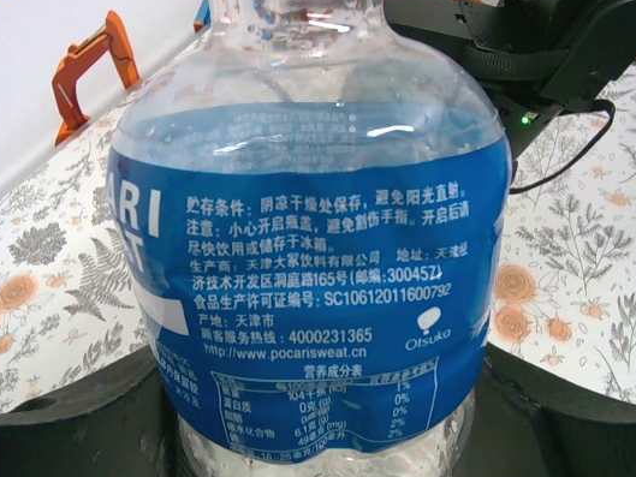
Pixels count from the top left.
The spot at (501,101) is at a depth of 25.4 centimetres.
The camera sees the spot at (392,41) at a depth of 7.6 centimetres.
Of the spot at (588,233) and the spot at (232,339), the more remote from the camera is the spot at (588,233).
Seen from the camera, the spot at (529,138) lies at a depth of 27.5 centimetres.
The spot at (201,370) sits 6.3 centimetres from the camera.
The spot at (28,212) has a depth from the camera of 54.3 centimetres.
